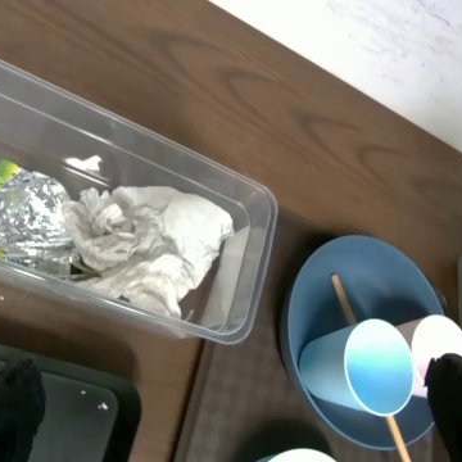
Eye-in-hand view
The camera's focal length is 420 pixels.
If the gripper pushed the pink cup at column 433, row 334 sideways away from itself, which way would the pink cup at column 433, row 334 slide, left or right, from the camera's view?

right

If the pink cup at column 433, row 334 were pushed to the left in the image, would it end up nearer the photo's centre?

yes

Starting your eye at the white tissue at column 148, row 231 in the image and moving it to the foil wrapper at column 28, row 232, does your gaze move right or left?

left

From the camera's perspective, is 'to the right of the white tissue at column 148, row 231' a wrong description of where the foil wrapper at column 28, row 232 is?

yes

